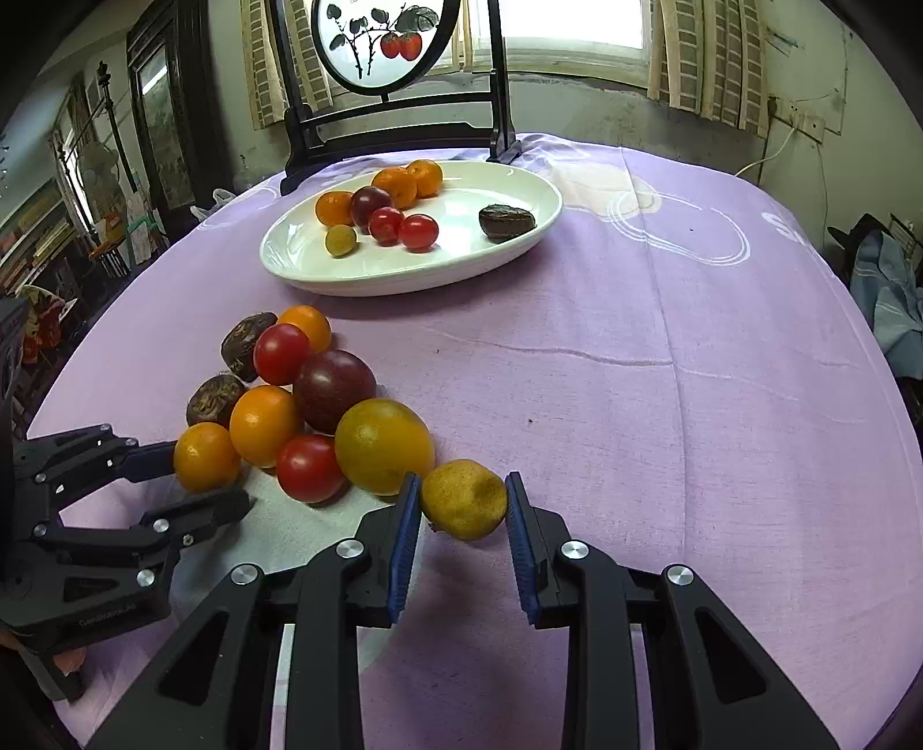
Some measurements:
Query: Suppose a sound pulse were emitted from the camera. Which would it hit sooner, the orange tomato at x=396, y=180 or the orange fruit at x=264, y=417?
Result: the orange fruit
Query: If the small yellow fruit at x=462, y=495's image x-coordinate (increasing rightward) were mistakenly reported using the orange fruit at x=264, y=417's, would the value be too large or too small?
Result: too small
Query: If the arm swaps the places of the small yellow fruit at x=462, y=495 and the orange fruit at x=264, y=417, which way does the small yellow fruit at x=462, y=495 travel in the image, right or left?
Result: left
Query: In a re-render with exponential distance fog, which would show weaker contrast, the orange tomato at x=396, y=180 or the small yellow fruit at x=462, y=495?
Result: the orange tomato
